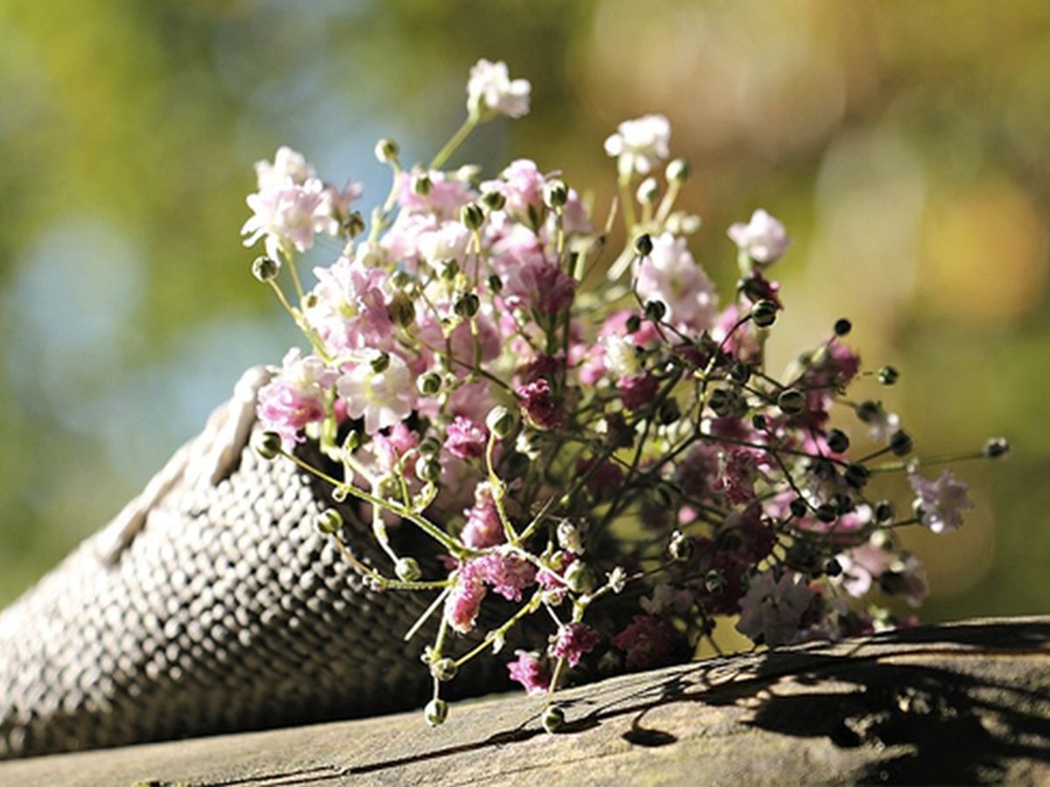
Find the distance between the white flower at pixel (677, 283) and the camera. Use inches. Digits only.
9.6
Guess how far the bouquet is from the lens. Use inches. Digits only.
9.1
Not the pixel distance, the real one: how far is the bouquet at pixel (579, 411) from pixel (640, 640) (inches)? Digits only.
1.1
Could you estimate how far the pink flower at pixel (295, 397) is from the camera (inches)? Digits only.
8.6
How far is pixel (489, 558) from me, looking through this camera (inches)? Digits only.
8.2
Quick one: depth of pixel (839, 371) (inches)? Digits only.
9.4
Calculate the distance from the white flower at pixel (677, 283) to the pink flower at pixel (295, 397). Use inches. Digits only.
2.0
